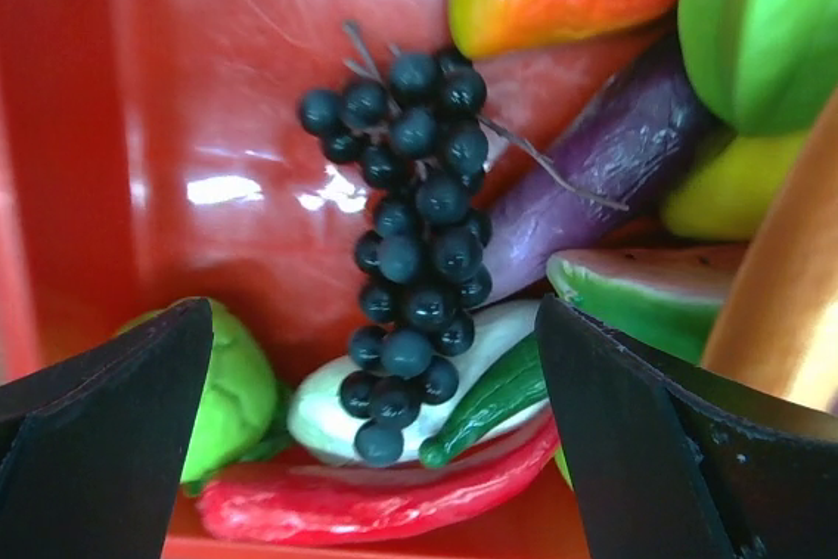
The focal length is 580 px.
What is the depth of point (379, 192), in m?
0.247
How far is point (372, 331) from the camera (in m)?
0.222
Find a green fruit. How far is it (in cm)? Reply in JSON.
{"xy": [757, 2], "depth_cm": 14.1}
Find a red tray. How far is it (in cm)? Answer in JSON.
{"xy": [140, 25], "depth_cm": 22.7}
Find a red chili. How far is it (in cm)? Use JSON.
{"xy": [304, 505], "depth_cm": 21.1}
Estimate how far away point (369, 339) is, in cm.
22.0
